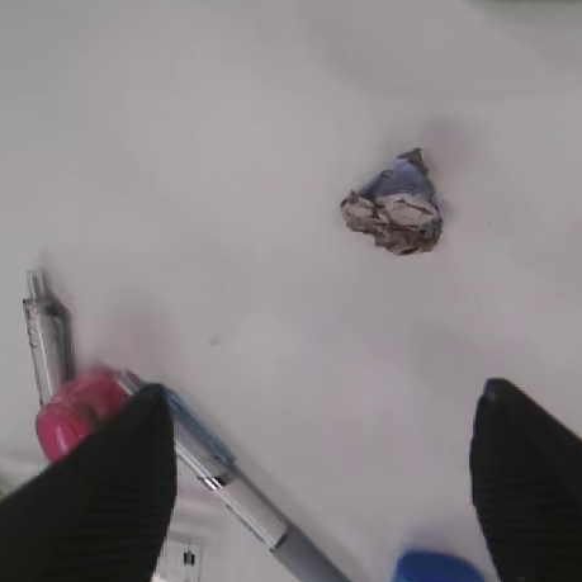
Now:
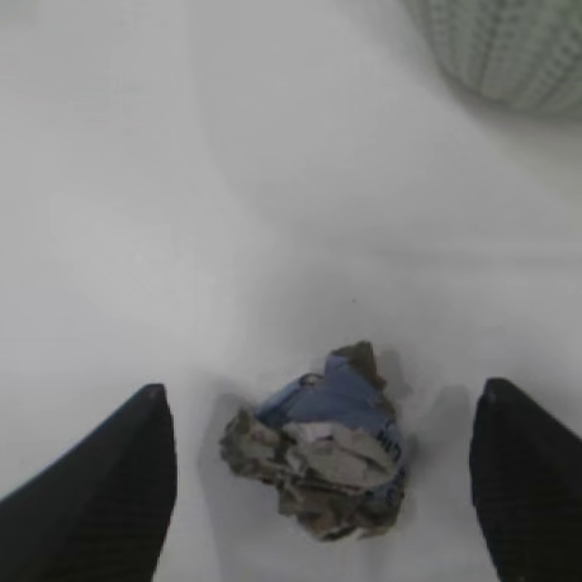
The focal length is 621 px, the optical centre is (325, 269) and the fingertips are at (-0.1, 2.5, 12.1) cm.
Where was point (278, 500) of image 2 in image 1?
[374, 239]
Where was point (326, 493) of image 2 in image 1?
[401, 231]
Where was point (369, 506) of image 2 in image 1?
[423, 237]
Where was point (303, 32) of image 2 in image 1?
out of view
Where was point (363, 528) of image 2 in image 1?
[421, 248]
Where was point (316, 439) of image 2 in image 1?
[394, 202]
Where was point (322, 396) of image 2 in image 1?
[394, 181]
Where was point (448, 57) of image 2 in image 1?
out of view
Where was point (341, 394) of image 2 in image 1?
[404, 180]
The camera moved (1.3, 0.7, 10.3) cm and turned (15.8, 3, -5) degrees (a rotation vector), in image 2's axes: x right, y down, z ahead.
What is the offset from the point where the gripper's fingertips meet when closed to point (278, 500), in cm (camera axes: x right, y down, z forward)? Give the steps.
Same point in image 1: (374, 239)
Lens distortion: small
With the camera's turn undone = (374, 239) rotated by (-15.8, -3, 5) degrees = (337, 416)
Disparity in y = 416 - 500 = -84 px
Pixels from centre = 416 - 269 = 147 px
Depth = (focal length × move down - pixels from centre × move ahead) / disparity = (621 × 0.7 - 147 × 10.3) / (-84) = (434.7 - 1514.1) / (-84) = -1079.4 / (-84) = 12.9 cm
Right of the camera = (x - centre x) × depth / focal length = (278 - 325) × 12.9 / 621 = -1.0 cm
Down from the camera = (y - centre y) × depth / focal length = (500 - 269) × 12.9 / 621 = 4.8 cm
From the fingertips = (right, down, depth) - fingertips = (-1.0, 4.8, 12.9) - (-0.1, 2.5, 12.1) = (-0.9, 2.3, 0.8) cm
Would closing now pinch that exact spot? no
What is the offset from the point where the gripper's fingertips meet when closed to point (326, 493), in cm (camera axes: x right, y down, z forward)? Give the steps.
Same point in image 1: (401, 231)
Lens distortion: small
With the camera's turn undone = (401, 231) rotated by (-15.8, -3, 5) degrees = (365, 410)
Disparity in y = 410 - 493 = -83 px
Pixels from centre = 410 - 269 = 141 px
Depth = (focal length × move down - pixels from centre × move ahead) / disparity = (621 × 0.7 - 141 × 10.3) / (-83) = (434.7 - 1452.3) / (-83) = -1017.6 / (-83) = 12.3 cm
Right of the camera = (x - centre x) × depth / focal length = (326 - 325) × 12.3 / 621 = 0.0 cm
Down from the camera = (y - centre y) × depth / focal length = (493 - 269) × 12.3 / 621 = 4.4 cm
From the fingertips = (right, down, depth) - fingertips = (0.0, 4.4, 12.3) - (-0.1, 2.5, 12.1) = (0.1, 1.9, 0.2) cm
Would closing now pinch that exact spot? maybe
